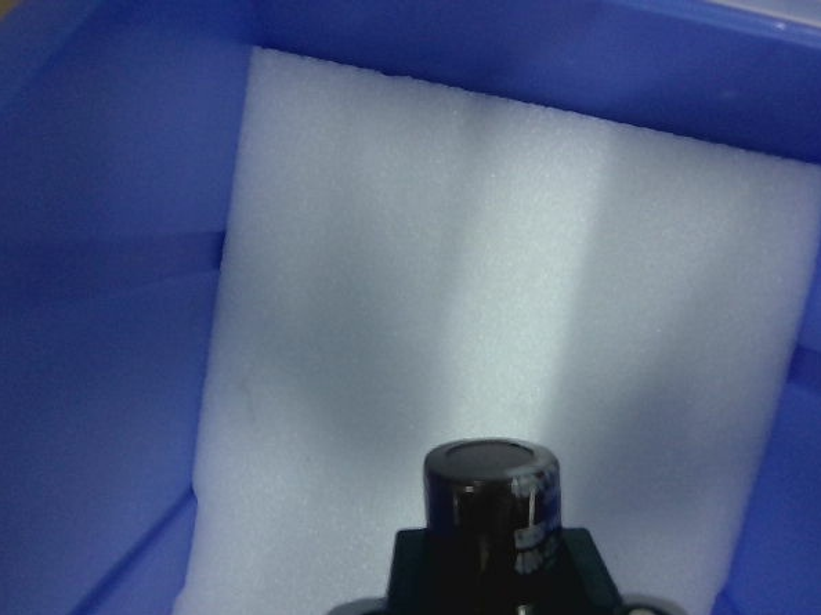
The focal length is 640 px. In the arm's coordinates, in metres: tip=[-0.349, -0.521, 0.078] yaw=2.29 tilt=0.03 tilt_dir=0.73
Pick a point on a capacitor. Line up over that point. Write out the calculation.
Capacitor: at (494, 531)
Where the gripper would land: (492, 567)
Offset right in the picture ≈ -0.001 m
Offset up in the picture ≈ 0.023 m
Picture right, in the arm's axes = (cos(yaw), sin(yaw)) = (cos(2.29), sin(2.29)) = (-0.659, 0.752)
Picture up, in the arm's axes = (-sin(yaw), cos(yaw)) = (-0.752, -0.659)
Move = offset right · picture right + offset up · picture up = -0.001 · (-0.659, 0.752) + 0.023 · (-0.752, -0.659) = (-0.017, -0.016) m
Target = tip + move = (-0.349, -0.521) + (-0.017, -0.016) = (-0.366, -0.537) m
Distance to move = √((-0.017)² + (-0.016)²) = 0.023 m
Lined up to begin with (within 0.02 m)? 0.023 ≥ 0.02, so no
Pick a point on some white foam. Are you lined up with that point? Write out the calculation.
White foam: at (455, 250)
Where the gripper would land: (492, 567)
Offset right in the picture ≈ -0.007 m
Offset up in the picture ≈ 0.080 m
Picture right, in the arm's axes = (cos(yaw), sin(yaw)) = (cos(2.29), sin(2.29)) = (-0.659, 0.752)
Picture up, in the arm's axes = (-sin(yaw), cos(yaw)) = (-0.752, -0.659)
Move = offset right · picture right + offset up · picture up = -0.007 · (-0.659, 0.752) + 0.080 · (-0.752, -0.659) = (-0.056, -0.058) m
Target = tip + move = (-0.349, -0.521) + (-0.056, -0.058) = (-0.405, -0.579) m
Distance to move = √((-0.056)² + (-0.058)²) = 0.081 m
Lined up (within 0.02 m)? 0.081 ≥ 0.02, so no
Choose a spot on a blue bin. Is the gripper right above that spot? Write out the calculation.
Blue bin: at (109, 277)
Where the gripper would land: (492, 567)
Offset right in the picture ≈ -0.090 m
Offset up in the picture ≈ 0.075 m
Picture right, in the arm's axes = (cos(yaw), sin(yaw)) = (cos(2.29), sin(2.29)) = (-0.659, 0.752)
Picture up, in the arm's axes = (-sin(yaw), cos(yaw)) = (-0.752, -0.659)
Move = offset right · picture right + offset up · picture up = -0.090 · (-0.659, 0.752) + 0.075 · (-0.752, -0.659) = (0.003, -0.117) m
Target = tip + move = (-0.349, -0.521) + (0.003, -0.117) = (-0.346, -0.638) m
Distance to move = √(0.003² + (-0.117)²) = 0.117 m
Lined up (within 0.02 m)? 0.117 ≥ 0.02, so no
